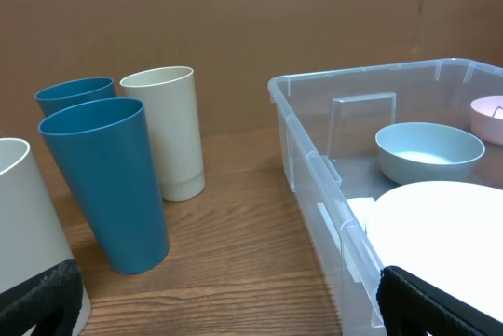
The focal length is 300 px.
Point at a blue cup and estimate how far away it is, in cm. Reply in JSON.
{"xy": [94, 133], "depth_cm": 23.1}
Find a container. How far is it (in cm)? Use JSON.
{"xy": [338, 104], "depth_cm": 43.6}
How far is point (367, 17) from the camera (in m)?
0.529
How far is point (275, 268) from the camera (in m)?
0.308
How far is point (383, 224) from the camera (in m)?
0.297
